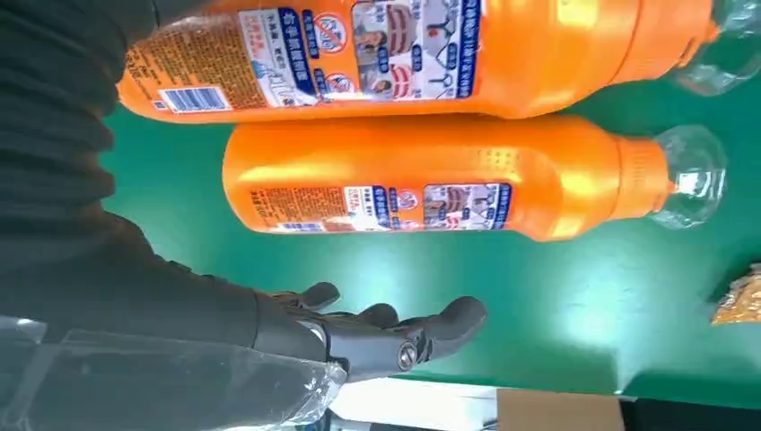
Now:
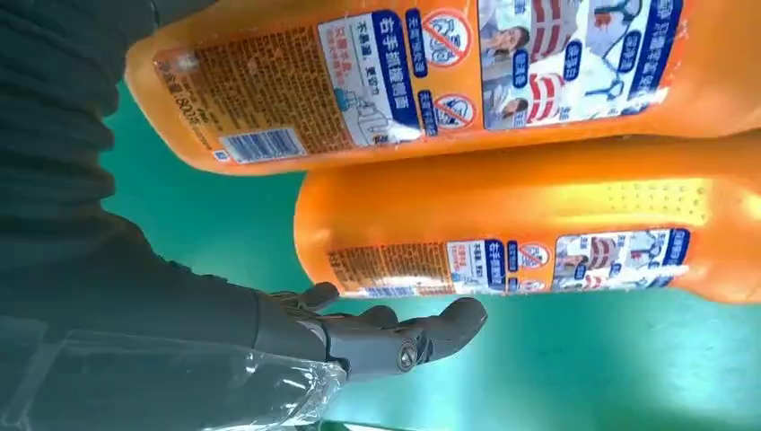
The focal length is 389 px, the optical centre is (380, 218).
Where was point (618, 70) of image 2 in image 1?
[447, 67]
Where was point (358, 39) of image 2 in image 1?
[268, 26]
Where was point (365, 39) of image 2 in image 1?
[273, 26]
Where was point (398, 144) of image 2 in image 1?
[302, 106]
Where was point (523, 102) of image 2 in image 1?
[388, 83]
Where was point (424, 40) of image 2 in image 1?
[315, 33]
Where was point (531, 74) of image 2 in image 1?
[391, 64]
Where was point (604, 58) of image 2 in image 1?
[437, 58]
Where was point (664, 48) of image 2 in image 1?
[472, 56]
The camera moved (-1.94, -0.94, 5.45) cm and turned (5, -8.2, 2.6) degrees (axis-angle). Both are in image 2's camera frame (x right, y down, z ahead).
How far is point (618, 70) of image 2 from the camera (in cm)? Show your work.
In image 1: (447, 67)
Lens distortion: small
With the camera's turn undone = (447, 67) rotated by (-5, 8.2, -2.6) degrees = (497, 96)
Disparity in x = 497 - 618 = -121 px
Pixels from centre = 497 - 380 = 117 px
Depth = (focal length · move right - pixels from centre · move ahead) / disparity = (389 · (-1.94) - 117 · 5.45) / (-121) = (-754.66 - 637.65) / (-121) = -1392.31 / (-121) = 11.5 cm
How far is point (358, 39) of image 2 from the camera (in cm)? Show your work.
In image 1: (268, 26)
Lens distortion: small
With the camera's turn undone = (268, 26) rotated by (-5, 8.2, -2.6) degrees = (322, 75)
Disparity in x = 322 - 358 = -36 px
Pixels from centre = 322 - 380 = -58 px
Depth = (focal length · move right - pixels from centre · move ahead) / disparity = (389 · (-1.94) - (-58) · 5.45) / (-36) = (-754.66 - (-316.1)) / (-36) = -438.56 / (-36) = 12.2 cm
